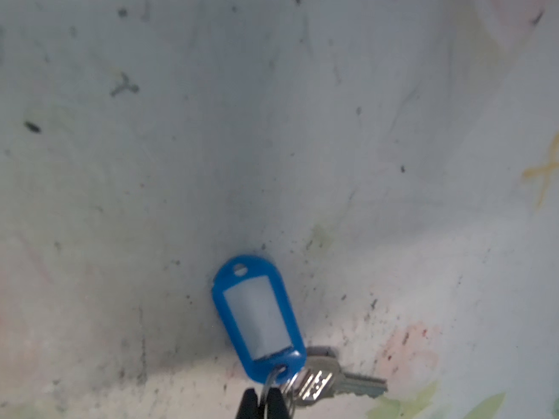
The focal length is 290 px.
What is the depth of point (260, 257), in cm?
8.6
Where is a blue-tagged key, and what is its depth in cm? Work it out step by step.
Pixel: (250, 298)
Opposite edges: (228, 333), (290, 306)
Apparent size = √((290 − 228)² + (333 − 306)²) = 68 px
Real size ≈ 2.1 cm
Distance = focal length × real size / apparent size = 290 × 2.1 / 68 = 9.0 cm
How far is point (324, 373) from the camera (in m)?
0.11
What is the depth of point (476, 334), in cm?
13.3
